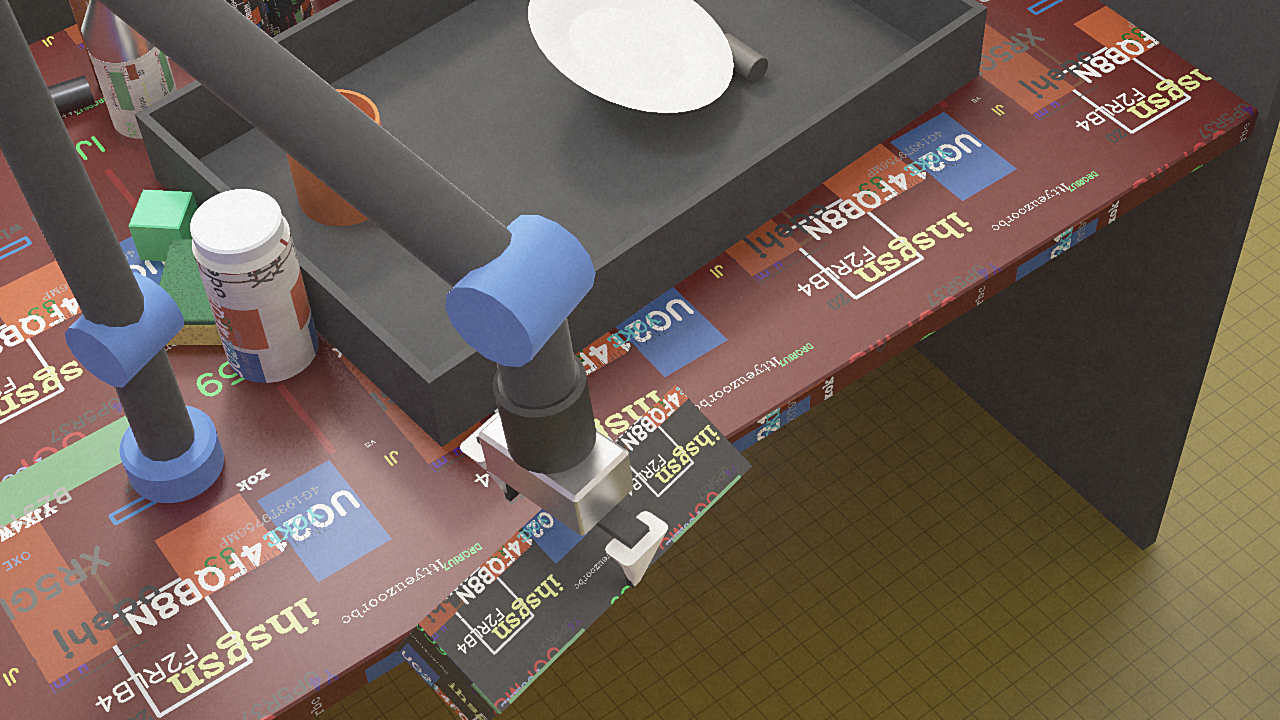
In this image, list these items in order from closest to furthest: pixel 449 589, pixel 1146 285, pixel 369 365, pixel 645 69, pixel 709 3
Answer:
pixel 449 589 < pixel 369 365 < pixel 645 69 < pixel 709 3 < pixel 1146 285

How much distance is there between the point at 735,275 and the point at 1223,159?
487 mm

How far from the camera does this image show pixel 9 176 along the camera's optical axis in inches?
63.41

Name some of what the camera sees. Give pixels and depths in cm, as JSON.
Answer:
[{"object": "cylinder", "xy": [746, 60], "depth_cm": 163.1}, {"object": "plate", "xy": [636, 50], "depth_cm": 161.8}]

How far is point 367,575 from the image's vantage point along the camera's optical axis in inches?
52.24

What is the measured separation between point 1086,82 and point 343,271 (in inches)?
26.14

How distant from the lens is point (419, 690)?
201.2 cm

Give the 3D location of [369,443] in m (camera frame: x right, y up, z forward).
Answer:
(-0.203, -0.063, 1.404)

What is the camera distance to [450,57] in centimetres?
168.4

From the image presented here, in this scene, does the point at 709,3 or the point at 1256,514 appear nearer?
the point at 709,3

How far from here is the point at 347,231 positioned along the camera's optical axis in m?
1.546

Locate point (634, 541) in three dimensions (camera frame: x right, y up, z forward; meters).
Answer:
(-0.003, -0.103, 1.057)

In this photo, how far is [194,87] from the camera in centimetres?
156.2

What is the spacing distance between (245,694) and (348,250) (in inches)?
16.28

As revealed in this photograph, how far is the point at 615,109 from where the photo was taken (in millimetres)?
1630

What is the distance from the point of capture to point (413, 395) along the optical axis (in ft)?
4.540

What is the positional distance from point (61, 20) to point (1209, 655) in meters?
1.408

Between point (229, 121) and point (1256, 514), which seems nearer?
point (229, 121)
